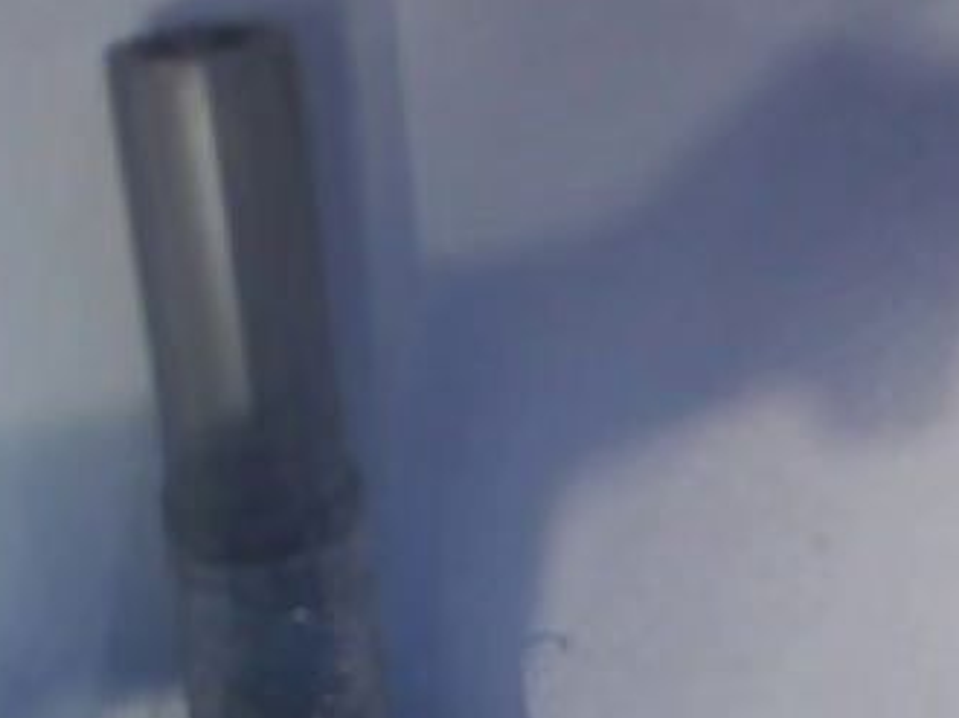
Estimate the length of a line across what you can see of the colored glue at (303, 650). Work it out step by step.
Real size ≈ 1.4 cm
Endpoints: (184, 665), (371, 642)
Size in pixels = √((371 - 184)² + (665 - 642)²) = 188 px
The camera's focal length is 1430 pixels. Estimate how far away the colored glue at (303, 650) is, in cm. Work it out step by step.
Depth = focal length · real size / size in pixels = 1430 · 1.4 / 188 = 10.6 cm
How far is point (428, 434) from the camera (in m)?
0.10
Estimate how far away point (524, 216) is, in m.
0.10
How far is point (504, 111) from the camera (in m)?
0.09
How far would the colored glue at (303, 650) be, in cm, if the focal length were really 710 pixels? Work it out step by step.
Depth = focal length · real size / size in pixels = 710 · 1.4 / 188 = 5.3 cm
